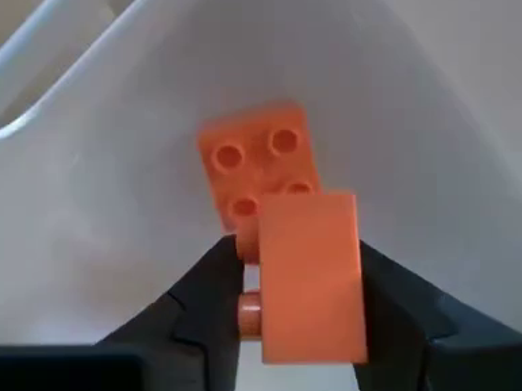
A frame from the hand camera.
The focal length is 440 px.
If the white bin at (513, 138) gets towed away from the middle of the image, which side goes last, left or right? -> Left
Should a person facing the camera turn right to look at the white bin at (513, 138)? -> No
